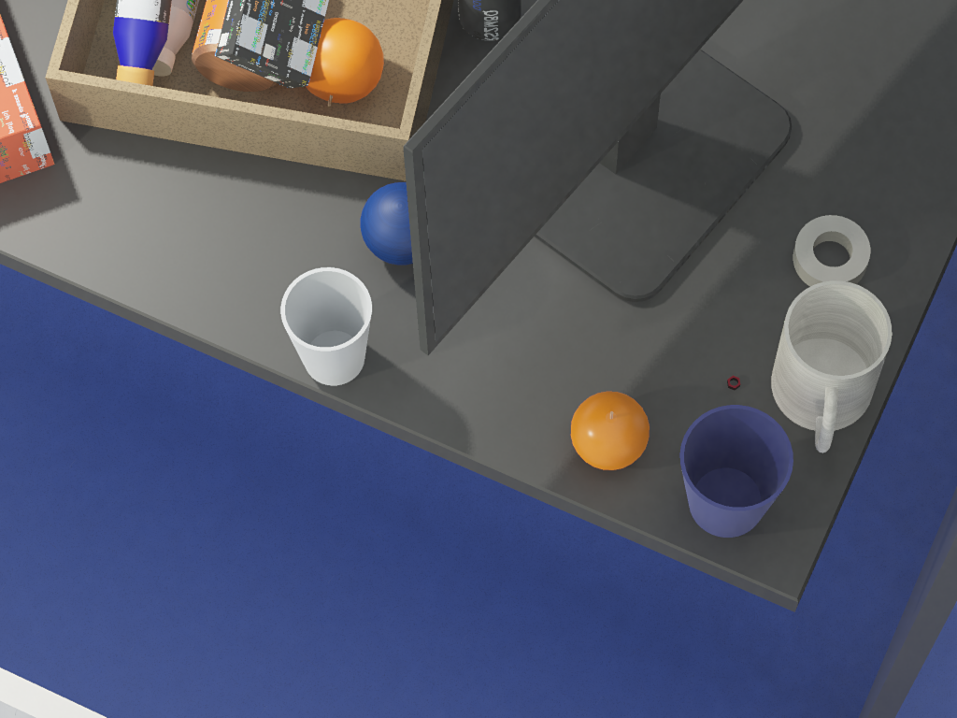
Give the depth of pixel (582, 28) relative to the camera. Give it in metres. Just the number.
Answer:
1.82
Report the point-to-point distance between pixel (582, 28) and the monitor @ (558, 131). Give it in metres. Just the number.
Answer:
0.12
the cup @ (328, 323) further than 5 m from cam
True or false?
Answer:
False
Distance, the bottle @ (140, 37) to the cup @ (328, 323) (metres)? Just the number.
Answer:
0.28
In this picture, how far from the camera is the bottle @ (140, 37) (metres)? Just the number.
Answer:
2.14
